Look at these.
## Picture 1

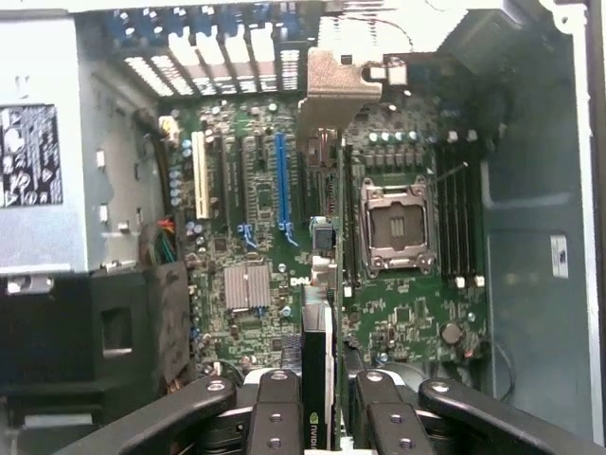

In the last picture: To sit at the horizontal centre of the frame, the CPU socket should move left.
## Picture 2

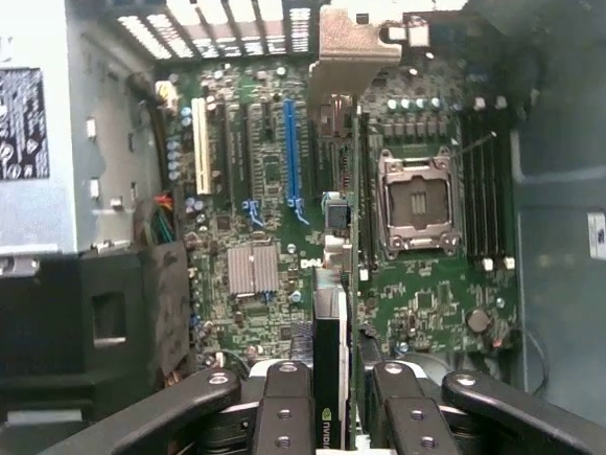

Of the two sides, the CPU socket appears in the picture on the right.
